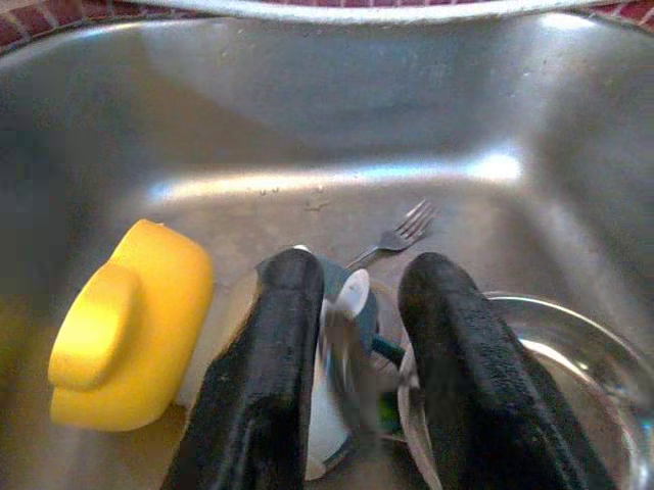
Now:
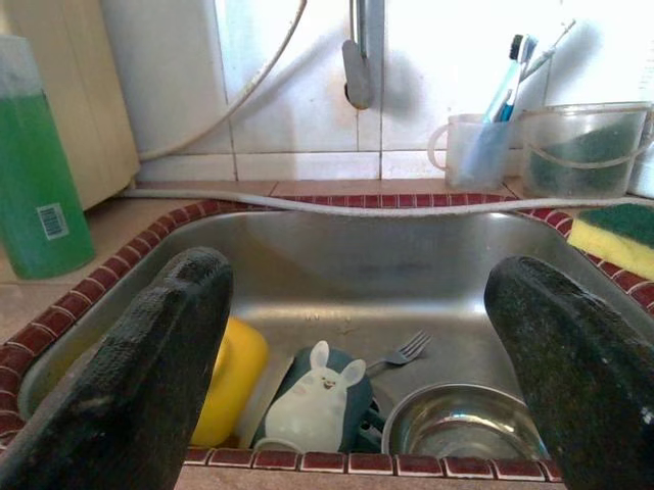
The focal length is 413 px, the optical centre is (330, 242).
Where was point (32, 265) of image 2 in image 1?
out of view
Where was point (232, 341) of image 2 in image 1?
[141, 274]
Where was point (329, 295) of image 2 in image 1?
[290, 157]
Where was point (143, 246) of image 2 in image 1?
out of view
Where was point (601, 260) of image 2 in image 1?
out of view
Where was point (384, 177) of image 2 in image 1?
out of view
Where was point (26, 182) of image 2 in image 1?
out of view
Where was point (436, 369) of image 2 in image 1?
[446, 251]
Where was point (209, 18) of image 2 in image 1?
out of view
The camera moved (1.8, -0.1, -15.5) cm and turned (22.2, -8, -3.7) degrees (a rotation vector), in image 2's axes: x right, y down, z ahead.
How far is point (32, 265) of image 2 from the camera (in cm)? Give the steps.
Match in image 1: out of view, so can't triangulate
Depth by eye ~ 31.4 cm
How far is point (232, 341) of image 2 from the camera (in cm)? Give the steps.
Match in image 1: (141, 274)
Lens distortion: small
Without the rotation = (141, 274) rotated by (-22.2, 8, 3.7) degrees = (185, 430)
Shift in y = 430 - 341 = 89 px
Pixels from centre = 430 - 242 = 188 px
Depth = (focal length * move down - pixels from centre * move ahead) / shift = (413 * (-0.1) - 188 * (-15.5)) / 89 = (-41.3 - (-2914)) / 89 = 2872.7 / 89 = 32.3 cm
